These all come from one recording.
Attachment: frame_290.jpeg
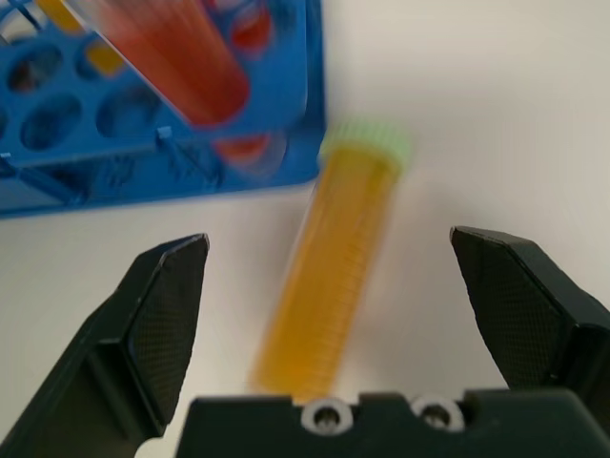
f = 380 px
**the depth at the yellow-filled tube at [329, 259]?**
134 millimeters.

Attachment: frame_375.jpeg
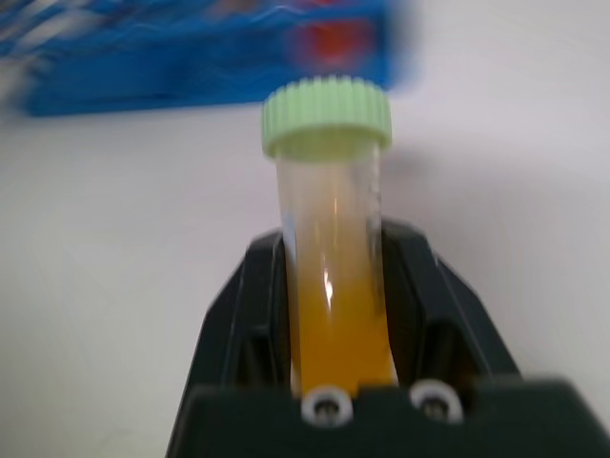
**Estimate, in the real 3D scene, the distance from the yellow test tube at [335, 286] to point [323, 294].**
3 millimeters.

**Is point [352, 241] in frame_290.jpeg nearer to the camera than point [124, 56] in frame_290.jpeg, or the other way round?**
Point [124, 56] in frame_290.jpeg.

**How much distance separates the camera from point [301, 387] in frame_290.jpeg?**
123 millimeters.

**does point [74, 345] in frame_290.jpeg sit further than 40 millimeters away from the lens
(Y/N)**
Y.

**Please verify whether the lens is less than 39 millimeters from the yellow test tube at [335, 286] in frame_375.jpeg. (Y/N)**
N.

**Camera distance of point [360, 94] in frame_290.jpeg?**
185 millimeters.

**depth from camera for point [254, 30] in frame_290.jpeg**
153 millimeters.

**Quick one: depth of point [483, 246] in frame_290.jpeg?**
87 millimeters.

